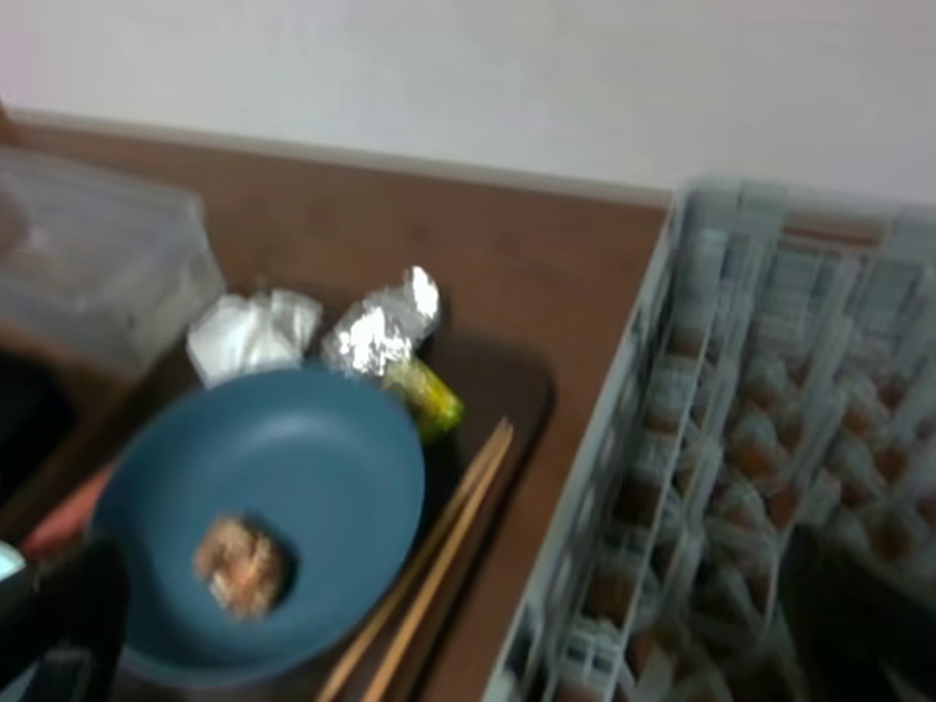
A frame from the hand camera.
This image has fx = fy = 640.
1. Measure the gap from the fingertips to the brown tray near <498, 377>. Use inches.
roughly 14.7 in
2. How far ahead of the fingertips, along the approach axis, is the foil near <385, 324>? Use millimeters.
Approximately 374 mm.
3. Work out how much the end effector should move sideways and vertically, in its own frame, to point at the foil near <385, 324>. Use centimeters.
The sideways and vertical offset from the gripper's axis to the foil near <385, 324> is 6.0 cm to the left and 11.3 cm down.
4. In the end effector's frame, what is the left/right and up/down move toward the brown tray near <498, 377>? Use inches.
Shift 1.0 in to the right and 5.6 in down.
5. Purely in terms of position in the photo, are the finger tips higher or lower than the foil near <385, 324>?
In the photo, the finger tips appear lower than the foil near <385, 324>.
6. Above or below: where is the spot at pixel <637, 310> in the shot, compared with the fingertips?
The spot at pixel <637, 310> appears above the fingertips in the shot.
